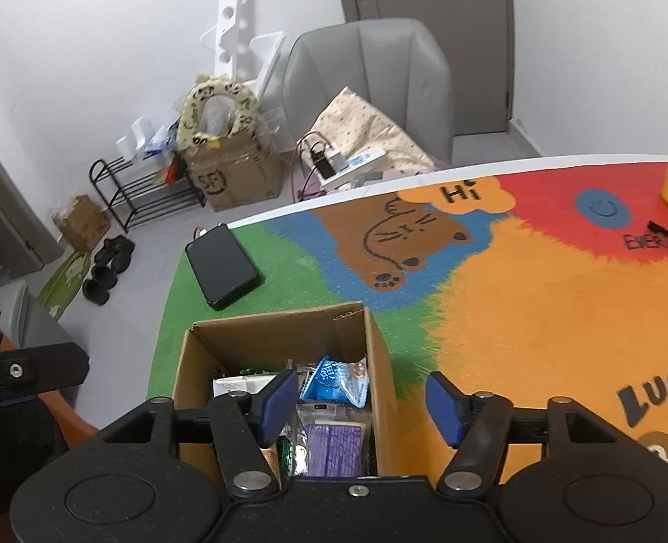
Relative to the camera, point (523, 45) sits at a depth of 55 inches.
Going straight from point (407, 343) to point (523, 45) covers 74 inches.
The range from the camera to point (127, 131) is 70 inches.
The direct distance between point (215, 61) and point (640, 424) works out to 77 inches.
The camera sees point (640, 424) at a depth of 9 inches.
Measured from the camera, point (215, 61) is 59 inches away.
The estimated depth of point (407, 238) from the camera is 18 inches.
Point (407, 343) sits 14 inches from the camera.
